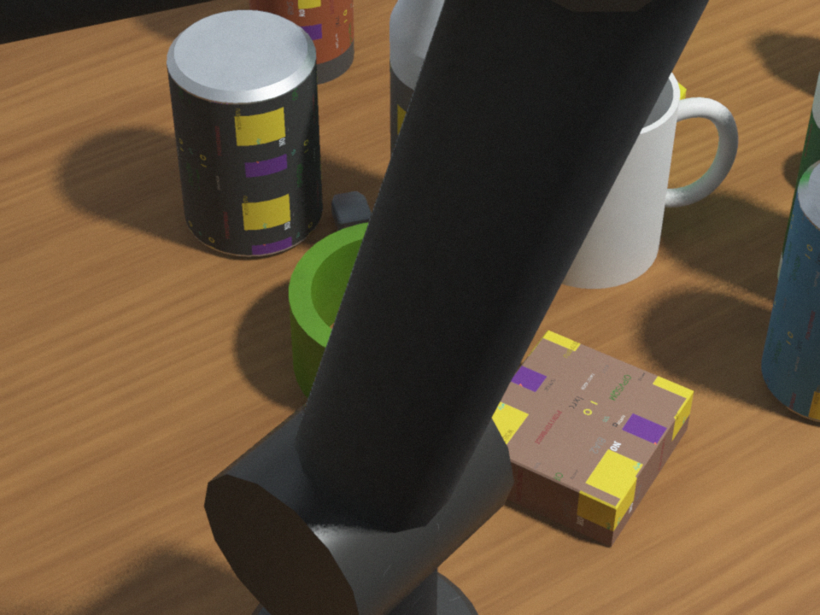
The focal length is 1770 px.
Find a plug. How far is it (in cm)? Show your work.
Position in the image: (350, 209)
Edges: (332, 213), (367, 204)
Size in pixels = √((367 − 332)² + (213 − 204)²) = 36 px
Physical size ≈ 1.9 cm
Depth = focal length × physical size / size in pixels = 1770 × 1.9 / 36 = 93.4 cm
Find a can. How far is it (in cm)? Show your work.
Position in the image: (247, 131)
Edges: (238, 10), (254, 255)
Size in pixels = √((254 − 238)² + (255 − 10)²) = 246 px
Physical size ≈ 12.6 cm
Depth = focal length × physical size / size in pixels = 1770 × 12.6 / 246 = 90.7 cm
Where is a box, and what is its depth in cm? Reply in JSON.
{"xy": [588, 435], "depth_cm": 80.4}
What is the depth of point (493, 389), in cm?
53.8
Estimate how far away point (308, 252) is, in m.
0.861
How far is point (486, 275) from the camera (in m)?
0.478
